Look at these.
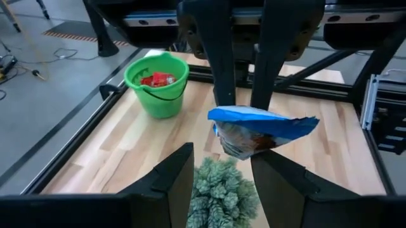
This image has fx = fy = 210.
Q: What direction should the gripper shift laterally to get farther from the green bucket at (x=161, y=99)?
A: right
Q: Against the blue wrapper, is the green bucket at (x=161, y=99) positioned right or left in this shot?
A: left
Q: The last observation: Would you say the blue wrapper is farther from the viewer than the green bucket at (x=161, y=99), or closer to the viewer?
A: closer
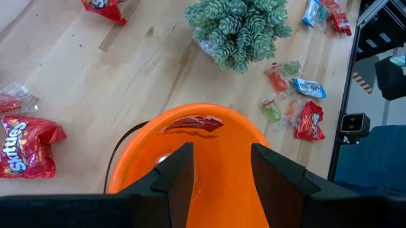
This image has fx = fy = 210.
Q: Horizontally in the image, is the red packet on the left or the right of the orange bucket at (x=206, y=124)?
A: left
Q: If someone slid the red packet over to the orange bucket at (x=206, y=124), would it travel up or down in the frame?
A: up
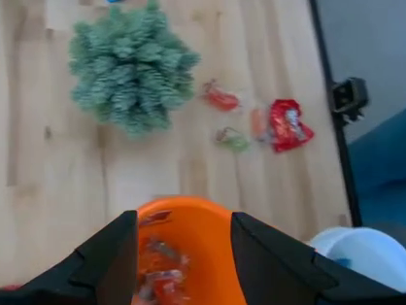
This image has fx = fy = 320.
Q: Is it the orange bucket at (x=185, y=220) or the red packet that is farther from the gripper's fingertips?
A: red packet
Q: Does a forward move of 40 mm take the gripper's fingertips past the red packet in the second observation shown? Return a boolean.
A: false
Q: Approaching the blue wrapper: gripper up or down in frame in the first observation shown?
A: up
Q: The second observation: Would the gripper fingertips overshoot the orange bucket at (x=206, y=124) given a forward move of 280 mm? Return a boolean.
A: true
